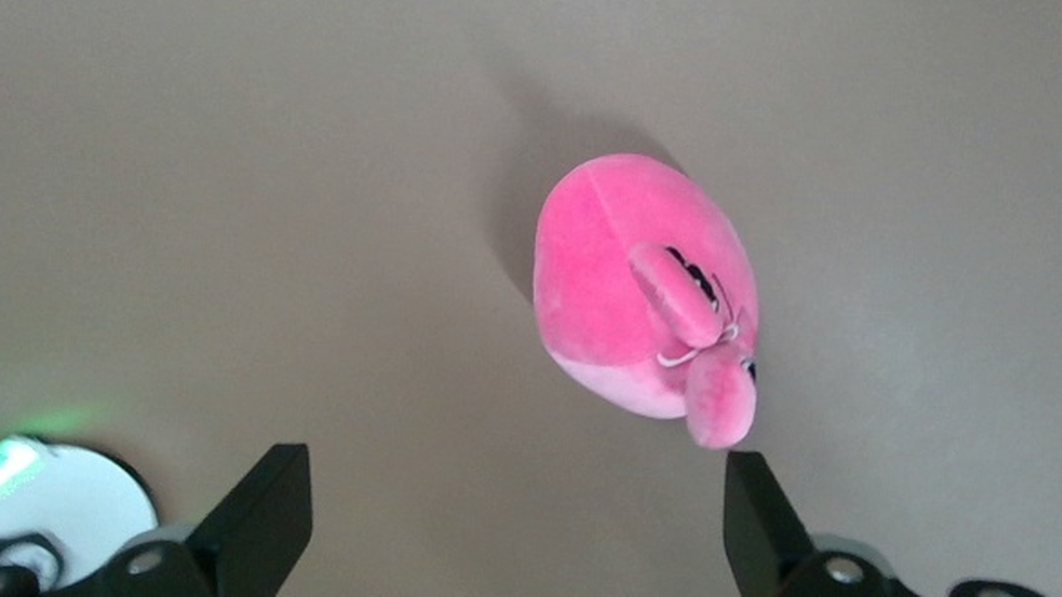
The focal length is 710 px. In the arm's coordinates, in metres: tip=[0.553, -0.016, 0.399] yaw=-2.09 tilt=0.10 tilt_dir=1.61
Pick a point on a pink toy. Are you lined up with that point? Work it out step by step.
Pink toy: pixel (643, 282)
Going straight down, the gripper lands at: (582, 272)
Offset right in the picture ~ 0.034 m
Offset up in the picture ~ 0.003 m
Picture right, in the arm's axes = (cos(yaw), sin(yaw)) = (cos(-2.09), sin(-2.09)) = (-0.496, -0.868)
Picture up, in the arm's axes = (-sin(yaw), cos(yaw)) = (0.868, -0.496)
Move = offset right * picture right + offset up * picture up = 0.034 * (-0.496, -0.868) + 0.003 * (0.868, -0.496) = (-0.014, -0.031) m
Target = tip + move = (0.553, -0.016) + (-0.014, -0.031) = (0.539, -0.047) m
Distance to move = sqrt((-0.014)**2 + (-0.031)**2) = 0.034 m
Lined up (within 0.02 m)? 0.034 >= 0.02, so no
